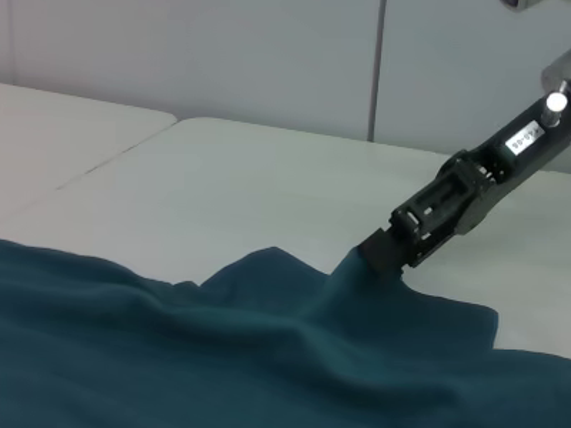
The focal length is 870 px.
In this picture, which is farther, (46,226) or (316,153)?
(316,153)

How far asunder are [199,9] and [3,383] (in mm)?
492

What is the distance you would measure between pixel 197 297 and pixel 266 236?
118 mm

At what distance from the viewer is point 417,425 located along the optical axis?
0.408m

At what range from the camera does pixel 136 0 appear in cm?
84.6

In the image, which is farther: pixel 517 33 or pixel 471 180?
pixel 517 33

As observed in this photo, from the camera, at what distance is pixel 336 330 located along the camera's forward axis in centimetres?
47.8

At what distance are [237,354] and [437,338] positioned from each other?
0.366 feet

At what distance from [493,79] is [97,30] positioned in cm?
39.3

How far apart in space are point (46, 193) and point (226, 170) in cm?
14.7

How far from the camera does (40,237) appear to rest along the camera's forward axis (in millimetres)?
580

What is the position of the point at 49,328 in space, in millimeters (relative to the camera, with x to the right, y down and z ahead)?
(-124, 60, 468)

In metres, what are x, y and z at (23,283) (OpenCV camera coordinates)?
(-0.150, 0.039, 0.509)

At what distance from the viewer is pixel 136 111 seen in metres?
0.860

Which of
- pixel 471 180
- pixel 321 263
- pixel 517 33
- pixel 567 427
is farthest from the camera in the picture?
pixel 517 33

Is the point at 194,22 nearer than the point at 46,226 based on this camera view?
No

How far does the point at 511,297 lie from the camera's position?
0.541 meters

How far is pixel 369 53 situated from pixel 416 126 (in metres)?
0.081

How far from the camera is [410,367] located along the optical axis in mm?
440

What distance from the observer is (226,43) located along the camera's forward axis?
2.732ft

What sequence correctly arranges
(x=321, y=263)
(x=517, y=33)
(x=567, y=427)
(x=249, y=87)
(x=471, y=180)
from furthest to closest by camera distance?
1. (x=249, y=87)
2. (x=517, y=33)
3. (x=321, y=263)
4. (x=471, y=180)
5. (x=567, y=427)

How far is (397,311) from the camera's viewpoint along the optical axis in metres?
0.502

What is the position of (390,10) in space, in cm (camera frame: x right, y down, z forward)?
(9.4, -18.3, 77.1)
